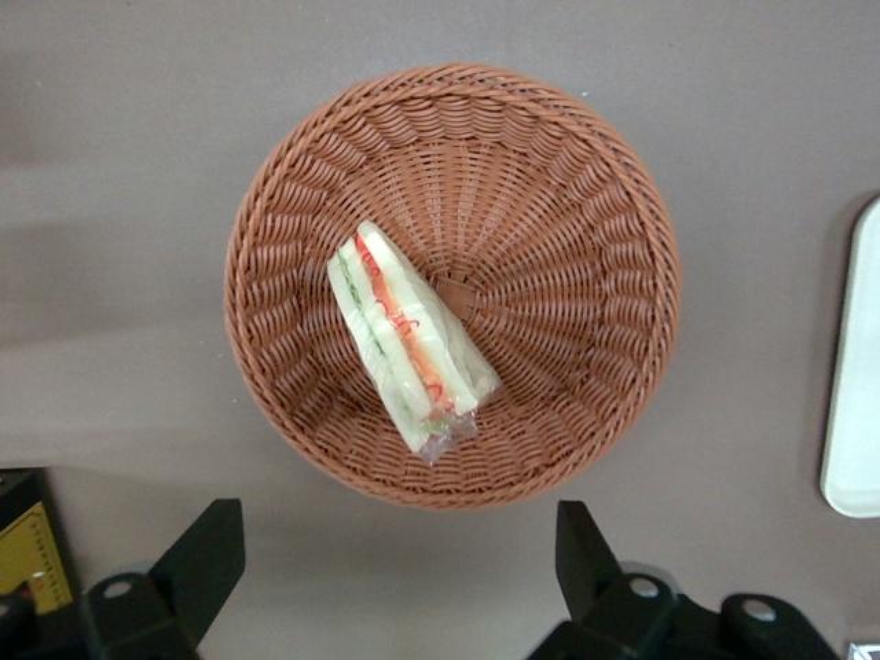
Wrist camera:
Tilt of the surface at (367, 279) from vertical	45 deg
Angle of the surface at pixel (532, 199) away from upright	81 deg
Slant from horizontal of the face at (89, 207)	0 deg
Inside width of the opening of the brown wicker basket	27.2 cm
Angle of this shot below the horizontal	74 deg
